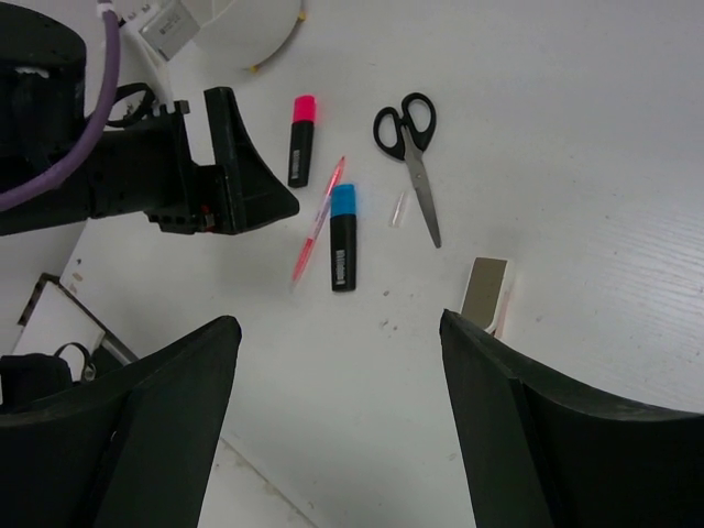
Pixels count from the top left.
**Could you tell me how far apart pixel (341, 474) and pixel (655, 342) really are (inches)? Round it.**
10 inches

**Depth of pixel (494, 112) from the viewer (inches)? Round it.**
15 inches

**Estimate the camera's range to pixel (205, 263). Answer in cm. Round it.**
52 centimeters

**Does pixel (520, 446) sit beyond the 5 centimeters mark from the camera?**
yes

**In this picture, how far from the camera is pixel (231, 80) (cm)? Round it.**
58 centimeters

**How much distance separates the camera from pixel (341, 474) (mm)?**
368 millimeters

